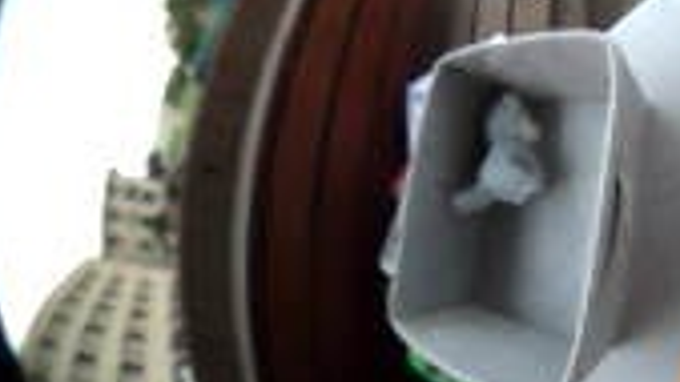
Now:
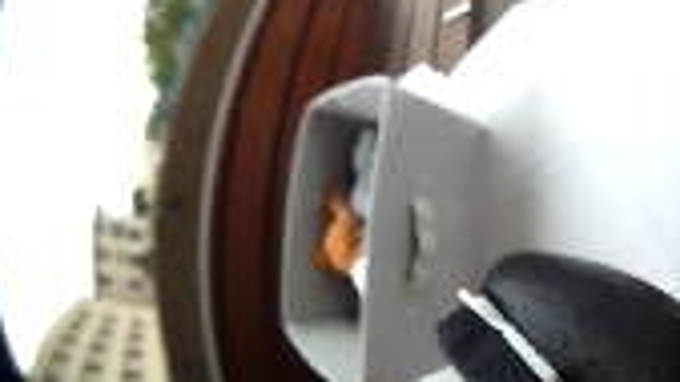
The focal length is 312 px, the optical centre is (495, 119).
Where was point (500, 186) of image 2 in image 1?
[668, 165]
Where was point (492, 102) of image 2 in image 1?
[652, 77]
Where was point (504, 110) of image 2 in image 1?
[668, 87]
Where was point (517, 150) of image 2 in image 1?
out of view
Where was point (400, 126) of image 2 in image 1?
[617, 92]
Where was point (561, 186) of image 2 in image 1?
out of view
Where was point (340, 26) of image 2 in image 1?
out of view
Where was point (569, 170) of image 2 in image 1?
out of view
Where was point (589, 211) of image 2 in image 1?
out of view
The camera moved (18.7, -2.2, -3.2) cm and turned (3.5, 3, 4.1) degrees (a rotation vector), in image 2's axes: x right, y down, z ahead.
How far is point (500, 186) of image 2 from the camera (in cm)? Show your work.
Match in image 1: (668, 165)
Lens distortion: too large to triangulate
Estimated depth: about 38.2 cm
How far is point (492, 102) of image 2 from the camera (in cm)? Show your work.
Match in image 1: (652, 77)
Lens distortion: too large to triangulate
Estimated depth: about 43.1 cm
